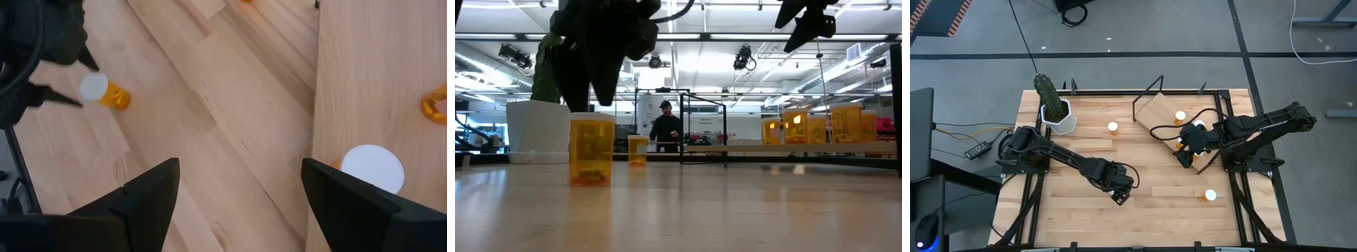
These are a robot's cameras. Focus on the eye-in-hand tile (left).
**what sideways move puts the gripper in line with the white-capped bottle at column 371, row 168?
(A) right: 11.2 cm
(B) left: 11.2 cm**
(A)

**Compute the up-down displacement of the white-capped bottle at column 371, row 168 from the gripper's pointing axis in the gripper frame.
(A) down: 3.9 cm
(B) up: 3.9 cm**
(A)

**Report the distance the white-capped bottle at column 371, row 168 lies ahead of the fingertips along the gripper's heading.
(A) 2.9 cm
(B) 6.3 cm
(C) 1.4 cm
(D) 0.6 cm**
(B)

